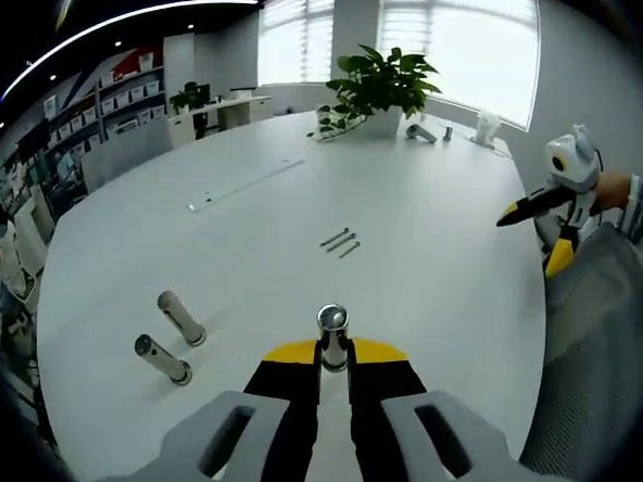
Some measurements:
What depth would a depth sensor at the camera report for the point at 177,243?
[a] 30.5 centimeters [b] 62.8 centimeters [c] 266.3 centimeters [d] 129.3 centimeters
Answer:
a
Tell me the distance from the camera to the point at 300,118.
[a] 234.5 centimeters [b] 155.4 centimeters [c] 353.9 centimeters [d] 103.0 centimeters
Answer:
d
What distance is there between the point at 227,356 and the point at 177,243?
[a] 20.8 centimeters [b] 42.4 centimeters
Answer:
a
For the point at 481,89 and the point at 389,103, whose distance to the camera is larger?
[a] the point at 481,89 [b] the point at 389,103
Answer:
a
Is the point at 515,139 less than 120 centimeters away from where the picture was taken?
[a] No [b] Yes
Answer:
a
